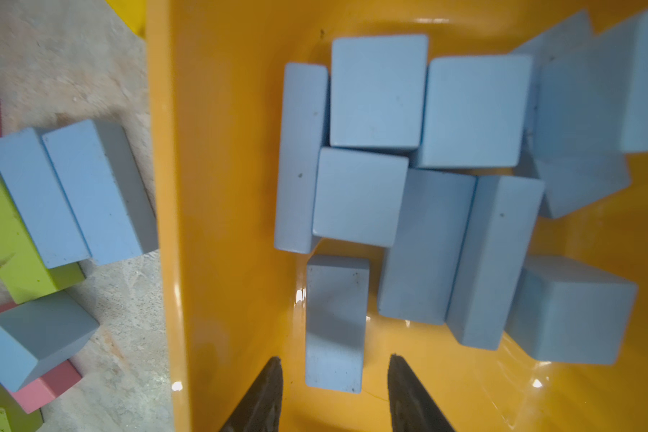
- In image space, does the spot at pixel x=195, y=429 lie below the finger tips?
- Yes.
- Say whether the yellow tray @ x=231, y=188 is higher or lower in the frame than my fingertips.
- Higher.
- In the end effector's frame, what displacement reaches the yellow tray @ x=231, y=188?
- 1.3 in left / 2.5 in up / 0.4 in forward.
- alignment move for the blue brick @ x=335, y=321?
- 0.0 in left / 0.1 in up.
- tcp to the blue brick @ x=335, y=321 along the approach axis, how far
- 0.7 in.
